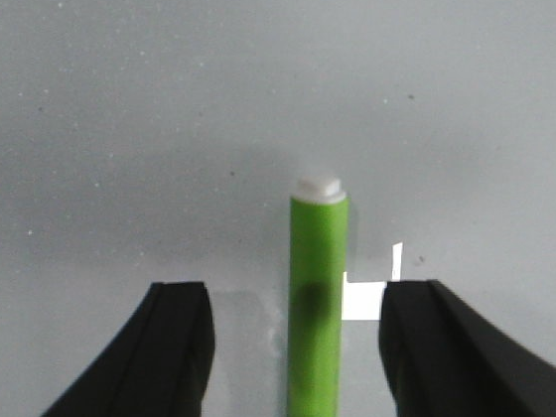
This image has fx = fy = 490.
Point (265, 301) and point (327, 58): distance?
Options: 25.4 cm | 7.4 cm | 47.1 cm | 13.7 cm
7.4 cm
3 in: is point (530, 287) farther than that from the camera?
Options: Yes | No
Yes
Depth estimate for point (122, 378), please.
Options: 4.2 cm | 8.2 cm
8.2 cm
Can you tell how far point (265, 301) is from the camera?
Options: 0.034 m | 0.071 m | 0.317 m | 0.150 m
0.150 m
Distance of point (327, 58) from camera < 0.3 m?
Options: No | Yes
Yes
